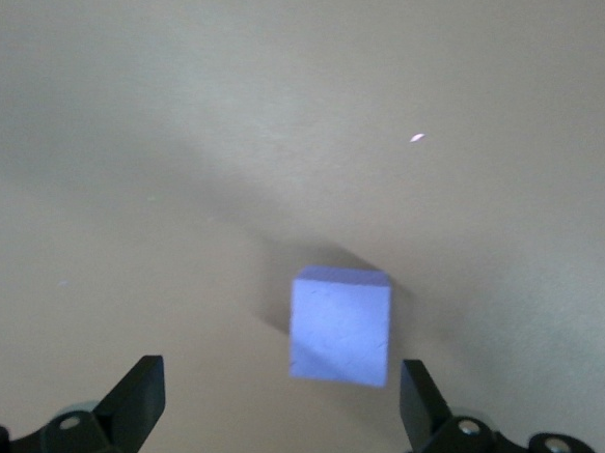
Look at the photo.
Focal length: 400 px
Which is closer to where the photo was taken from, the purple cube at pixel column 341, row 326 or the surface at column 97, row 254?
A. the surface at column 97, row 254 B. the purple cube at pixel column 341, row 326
B. the purple cube at pixel column 341, row 326
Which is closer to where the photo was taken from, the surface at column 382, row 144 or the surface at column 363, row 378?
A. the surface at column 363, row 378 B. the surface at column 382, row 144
A. the surface at column 363, row 378
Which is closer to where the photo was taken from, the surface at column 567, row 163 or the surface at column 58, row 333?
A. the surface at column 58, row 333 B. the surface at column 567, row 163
B. the surface at column 567, row 163
